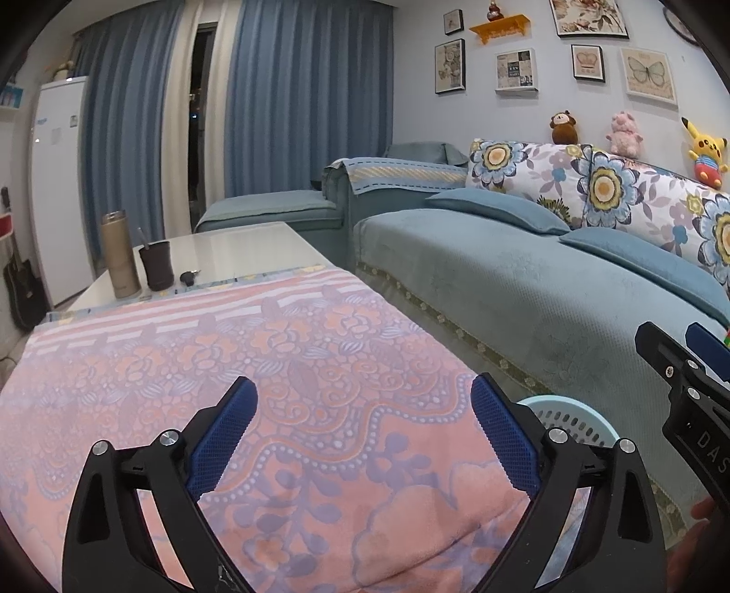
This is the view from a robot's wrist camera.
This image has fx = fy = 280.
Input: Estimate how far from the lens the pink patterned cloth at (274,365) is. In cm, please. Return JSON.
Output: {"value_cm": 29.1}
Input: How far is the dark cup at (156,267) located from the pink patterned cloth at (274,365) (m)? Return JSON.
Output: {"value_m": 0.403}
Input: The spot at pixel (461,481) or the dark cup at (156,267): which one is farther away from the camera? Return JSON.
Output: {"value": "dark cup at (156,267)"}
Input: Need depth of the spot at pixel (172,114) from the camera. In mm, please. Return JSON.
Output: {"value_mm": 1426}
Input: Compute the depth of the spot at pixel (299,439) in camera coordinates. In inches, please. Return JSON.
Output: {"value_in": 8.1}
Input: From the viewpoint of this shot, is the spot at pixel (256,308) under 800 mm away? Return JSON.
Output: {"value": true}
